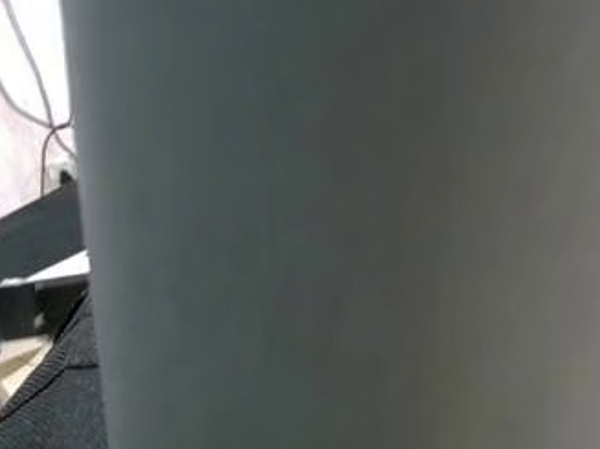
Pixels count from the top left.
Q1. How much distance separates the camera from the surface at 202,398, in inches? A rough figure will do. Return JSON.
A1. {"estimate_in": 2}

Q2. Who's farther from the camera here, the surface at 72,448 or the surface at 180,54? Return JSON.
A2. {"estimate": "surface at 72,448"}

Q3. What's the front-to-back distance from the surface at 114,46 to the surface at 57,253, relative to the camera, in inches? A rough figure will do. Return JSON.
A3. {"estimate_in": 20}

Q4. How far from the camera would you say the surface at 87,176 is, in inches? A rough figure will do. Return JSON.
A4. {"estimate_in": 2}

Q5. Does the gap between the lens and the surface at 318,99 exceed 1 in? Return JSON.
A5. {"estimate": true}

